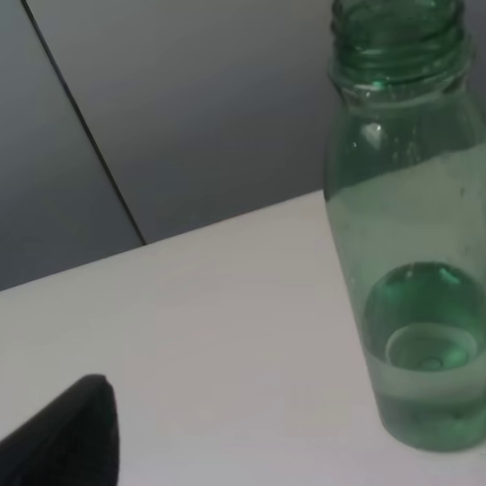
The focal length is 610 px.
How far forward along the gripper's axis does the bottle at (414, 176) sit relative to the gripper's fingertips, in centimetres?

The bottle at (414, 176) is 8.2 centimetres ahead.

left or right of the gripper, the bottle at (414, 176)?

Hmm, right.

